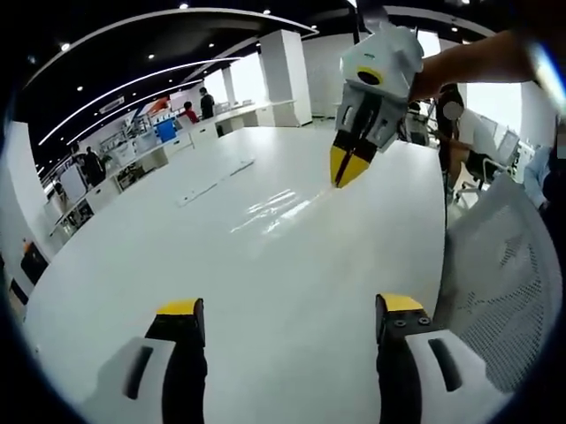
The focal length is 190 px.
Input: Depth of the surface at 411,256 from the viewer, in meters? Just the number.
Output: 0.239
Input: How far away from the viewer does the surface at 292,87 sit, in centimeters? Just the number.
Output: 367.7
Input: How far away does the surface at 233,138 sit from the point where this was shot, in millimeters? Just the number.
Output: 1071
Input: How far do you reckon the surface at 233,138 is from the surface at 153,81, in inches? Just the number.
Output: 244.1
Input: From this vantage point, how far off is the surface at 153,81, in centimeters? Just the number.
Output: 371.7
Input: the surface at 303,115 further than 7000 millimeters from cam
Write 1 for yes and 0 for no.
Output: 0
